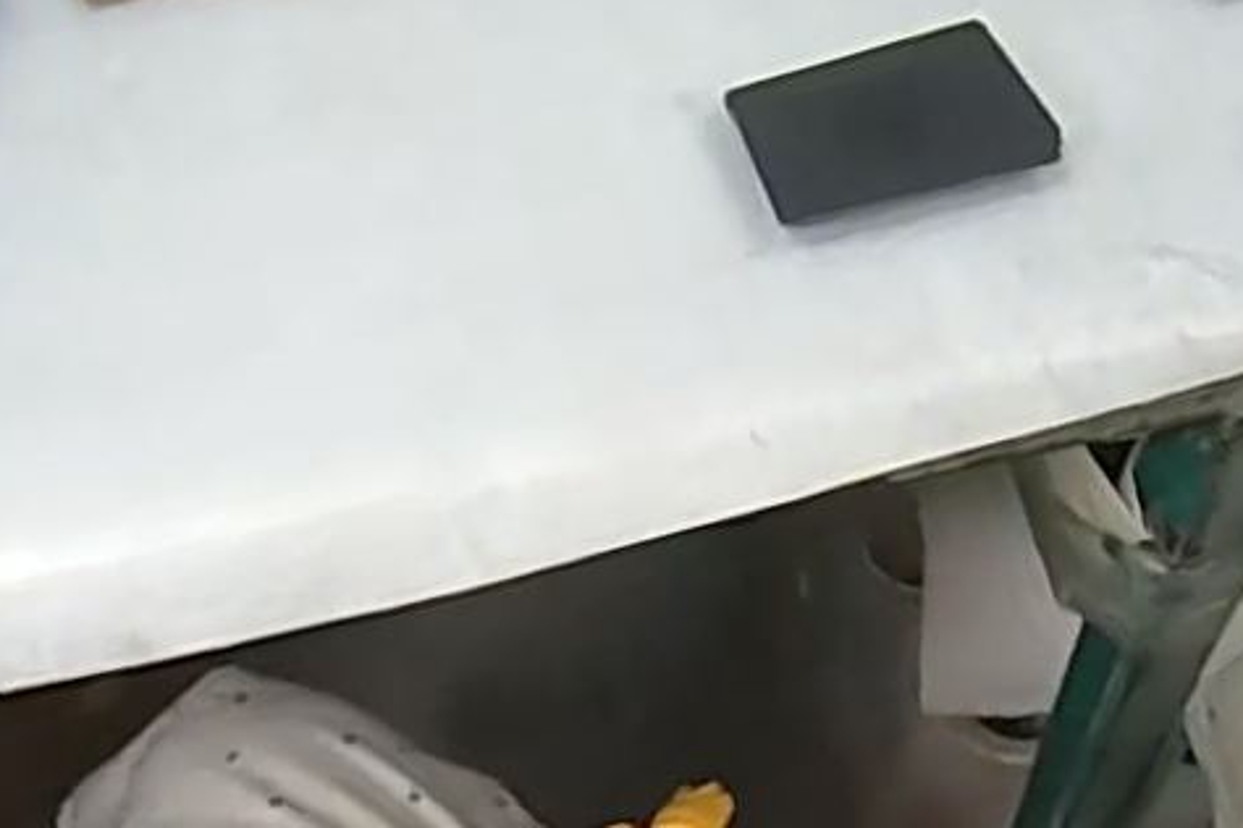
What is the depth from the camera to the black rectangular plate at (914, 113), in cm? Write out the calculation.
Edge pixels: (753, 167), (1032, 87)
Physical span across the view ≈ 8.5 cm
Span in pixels = sqrt((1032 - 753)^2 + (167 - 87)^2) = 290 px
Focal length ≈ 1620 px
Depth = focal length * physical span / span in pixels = 1620 * 8.5 / 290 = 47.5 cm
